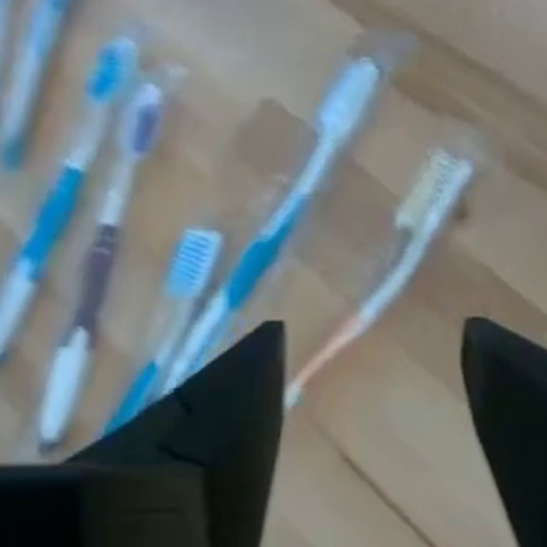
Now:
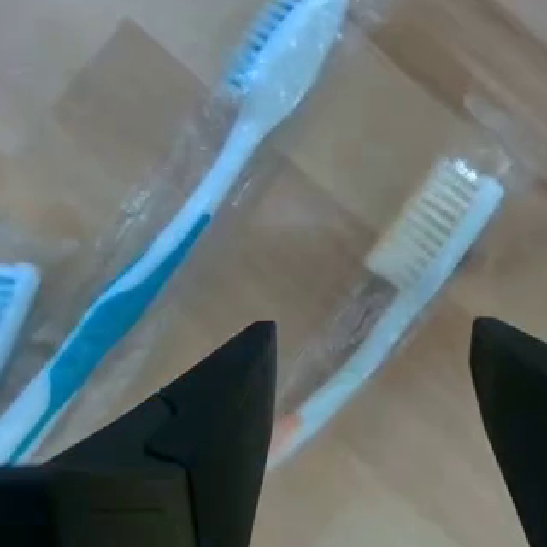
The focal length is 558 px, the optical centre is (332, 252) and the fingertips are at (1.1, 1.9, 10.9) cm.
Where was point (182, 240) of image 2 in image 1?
[291, 211]
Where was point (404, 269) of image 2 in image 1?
[415, 221]
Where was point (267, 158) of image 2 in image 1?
[340, 161]
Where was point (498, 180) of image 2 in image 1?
[470, 164]
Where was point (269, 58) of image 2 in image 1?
[335, 107]
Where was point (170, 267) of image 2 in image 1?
[286, 228]
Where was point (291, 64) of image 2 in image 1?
[348, 108]
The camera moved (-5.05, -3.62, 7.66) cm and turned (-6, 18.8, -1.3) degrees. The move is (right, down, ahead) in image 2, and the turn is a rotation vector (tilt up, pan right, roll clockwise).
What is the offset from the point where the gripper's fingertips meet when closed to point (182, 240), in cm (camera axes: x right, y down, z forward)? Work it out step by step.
In image 1: (291, 211)
Lens distortion: small
Corrected for the turn = (291, 211) rotated by (6, -18.8, 1.3) degrees = (95, 142)
Shift in y = 142 - 240 = -98 px
Pixels from centre = 142 - 252 = -110 px
Depth = (focal length * move down - pixels from centre * move ahead) / shift = (558 * (-3.62) - (-110) * 7.66) / (-98) = (-2019.96 - (-842.6)) / (-98) = -1177.36 / (-98) = 12.0 cm
Right of the camera = (x - centre x) * depth / focal length = (182 - 332) * 12.0 / 558 = -3.2 cm
Down from the camera = (y - centre y) * depth / focal length = (240 - 252) * 12.0 / 558 = -0.3 cm
Offset = (right, down, depth) - fingertips = (-3.2, -0.3, 12.0) - (1.1, 1.9, 10.9) = (-4.3, -2.2, 1.1) cm
Between the fingers? no
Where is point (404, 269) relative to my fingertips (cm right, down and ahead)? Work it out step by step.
In image 1: (415, 221)
Lens distortion: small
Corrected for the turn = (415, 221) rotated by (6, -18.8, 1.3) degrees = (231, 161)
Shift in x = 231 - 404 = -173 px
Pixels from centre = 231 - 332 = -101 px
Depth = (focal length * move right - pixels from centre * move ahead) / shift = (558 * (-5.05) - (-101) * 7.66) / (-173) = (-2817.9 - (-773.66)) / (-173) = -2044.24 / (-173) = 11.8 cm
Right of the camera = (x - centre x) * depth / focal length = (404 - 332) * 11.8 / 558 = 1.5 cm
Down from the camera = (y - centre y) * depth / focal length = (269 - 252) * 11.8 / 558 = 0.4 cm
Offset = (right, down, depth) - fingertips = (1.5, 0.4, 11.8) - (1.1, 1.9, 10.9) = (0.4, -1.5, 0.9) cm
Between the fingers? maybe
